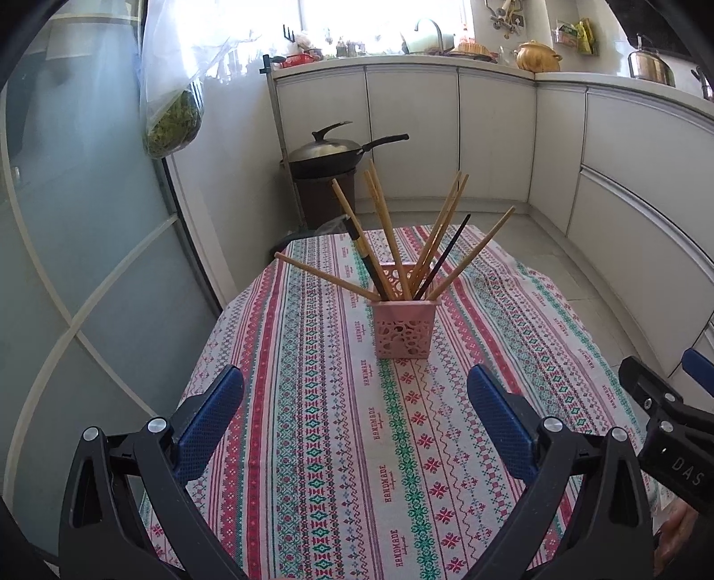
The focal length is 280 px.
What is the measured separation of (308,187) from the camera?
97.9cm

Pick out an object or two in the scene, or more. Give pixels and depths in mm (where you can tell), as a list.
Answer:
- lidded wok (328, 154): 860 mm
- pink perforated holder (404, 329): 307 mm
- glass door (67, 268)
- patterned tablecloth (313, 424): 279 mm

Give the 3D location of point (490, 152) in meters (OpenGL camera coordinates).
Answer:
(0.625, 0.650, -1.058)

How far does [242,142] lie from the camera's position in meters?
0.750

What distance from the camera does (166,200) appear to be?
345mm

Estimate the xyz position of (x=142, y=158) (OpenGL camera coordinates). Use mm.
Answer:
(-314, 195, -273)

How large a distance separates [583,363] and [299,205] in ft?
3.471

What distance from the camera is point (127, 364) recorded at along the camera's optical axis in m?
0.251

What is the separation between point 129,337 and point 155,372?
0.073 m

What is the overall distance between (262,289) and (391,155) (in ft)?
3.061

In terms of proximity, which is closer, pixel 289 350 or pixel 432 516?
pixel 432 516

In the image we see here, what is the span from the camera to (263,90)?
2.737 feet

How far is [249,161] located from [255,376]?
765 mm

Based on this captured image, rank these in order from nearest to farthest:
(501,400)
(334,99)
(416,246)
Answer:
(501,400) < (416,246) < (334,99)

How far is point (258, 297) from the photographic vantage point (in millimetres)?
483

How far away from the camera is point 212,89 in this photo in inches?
20.61

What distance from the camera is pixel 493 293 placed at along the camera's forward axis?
42.1 centimetres

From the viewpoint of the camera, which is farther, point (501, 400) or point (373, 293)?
point (373, 293)
